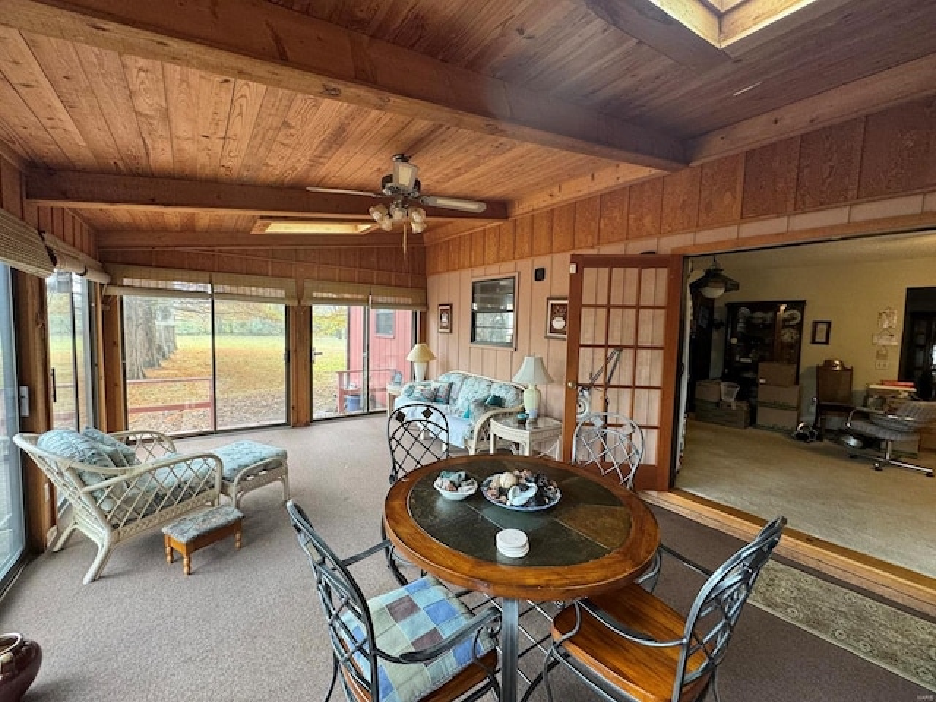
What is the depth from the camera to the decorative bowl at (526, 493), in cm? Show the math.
Opposite edges: (479, 488), (562, 494)
True span parallel to the image plane ≈ 36.8 cm
Apparent span = √((562 - 479)² + (494 - 488)²) = 83 px
Focal length ≈ 390 px
Depth = focal length · true span / apparent span = 390 · 36.8 / 83 = 172.9 cm
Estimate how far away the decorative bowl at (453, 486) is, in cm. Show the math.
Opposite edges: (433, 486), (478, 486)
True span parallel to the image plane ≈ 21.3 cm
Apparent span = 478 - 433 = 45 px
Depth = focal length · true span / apparent span = 390 · 21.3 / 45 = 184.6 cm
